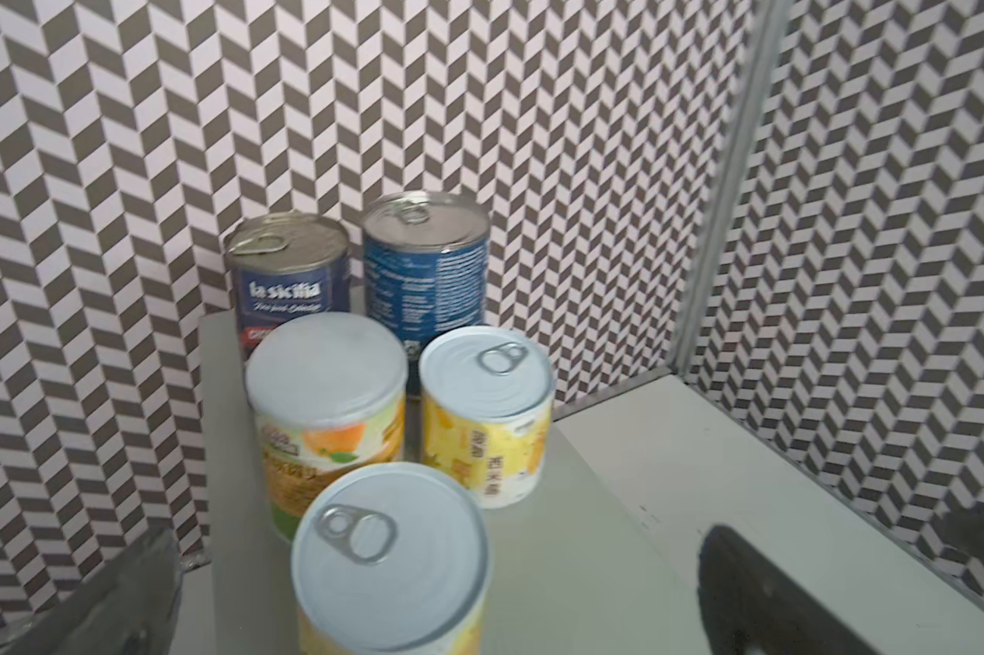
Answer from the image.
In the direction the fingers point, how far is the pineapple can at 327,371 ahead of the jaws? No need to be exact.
134 mm

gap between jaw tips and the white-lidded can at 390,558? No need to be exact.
119 mm

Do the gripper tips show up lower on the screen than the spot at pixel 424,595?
no

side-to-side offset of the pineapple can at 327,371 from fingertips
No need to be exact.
left by 46 mm

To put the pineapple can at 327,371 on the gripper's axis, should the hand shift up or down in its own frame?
down

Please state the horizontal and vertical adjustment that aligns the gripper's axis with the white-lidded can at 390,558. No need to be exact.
left by 15 mm, down by 97 mm

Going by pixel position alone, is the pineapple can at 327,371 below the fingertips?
no

